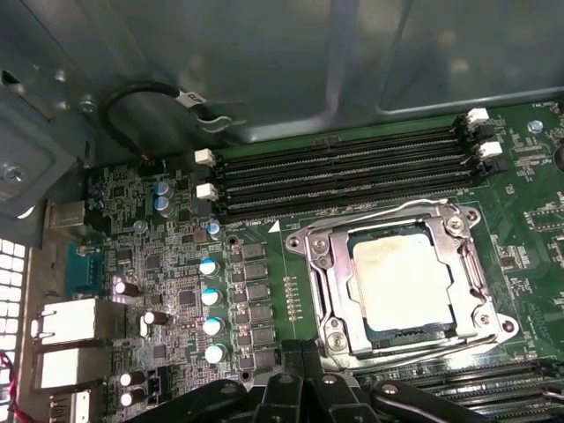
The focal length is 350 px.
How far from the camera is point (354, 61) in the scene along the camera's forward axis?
15.7cm

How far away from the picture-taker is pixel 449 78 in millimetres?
176

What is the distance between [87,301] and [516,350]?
0.20 metres

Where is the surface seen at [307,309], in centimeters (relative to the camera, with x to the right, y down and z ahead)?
(1.4, 4.6, 17.2)

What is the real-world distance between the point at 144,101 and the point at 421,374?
0.18 metres

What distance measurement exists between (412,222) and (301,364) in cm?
9.4

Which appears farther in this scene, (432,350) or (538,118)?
(538,118)

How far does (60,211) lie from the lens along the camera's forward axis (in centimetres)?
16.9

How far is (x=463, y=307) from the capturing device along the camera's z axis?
0.16 meters

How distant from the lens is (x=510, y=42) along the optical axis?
0.16m

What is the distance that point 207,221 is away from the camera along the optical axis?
18.9 cm

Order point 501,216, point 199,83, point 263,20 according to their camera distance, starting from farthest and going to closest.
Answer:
point 501,216 → point 199,83 → point 263,20

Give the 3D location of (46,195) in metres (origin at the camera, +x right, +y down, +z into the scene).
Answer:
(-0.113, -0.010, 0.167)

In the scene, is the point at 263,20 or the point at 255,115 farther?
the point at 255,115

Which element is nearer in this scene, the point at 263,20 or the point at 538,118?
the point at 263,20

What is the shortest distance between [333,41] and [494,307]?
0.474ft

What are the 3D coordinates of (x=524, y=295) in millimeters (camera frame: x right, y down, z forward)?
(119, 39, 169)

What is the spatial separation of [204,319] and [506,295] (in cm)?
14.9

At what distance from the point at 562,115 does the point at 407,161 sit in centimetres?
9.7

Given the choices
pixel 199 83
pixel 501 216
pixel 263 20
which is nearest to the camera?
pixel 263 20

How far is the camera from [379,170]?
0.629ft

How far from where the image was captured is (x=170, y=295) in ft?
0.58

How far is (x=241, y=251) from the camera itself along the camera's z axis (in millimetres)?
183
